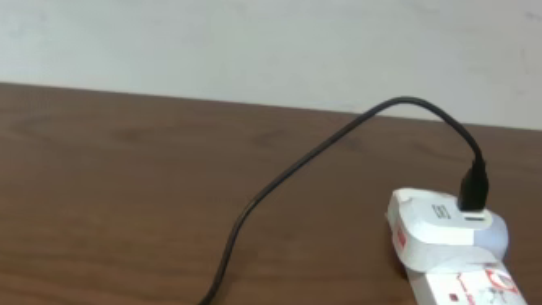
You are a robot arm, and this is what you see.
Query: Which of pixel 21,20 and pixel 52,210 is at the front, depth-wise?
Result: pixel 52,210
Query: Using depth, how far is pixel 383,294 from pixel 52,210?
Result: 26 cm
Query: i need the depth for pixel 70,117
Result: 55 cm
Query: From this vantage point, how far off is pixel 383,294?
Result: 36 cm
Query: For pixel 25,289 and pixel 197,93, which is farther from the camera?
Result: pixel 197,93
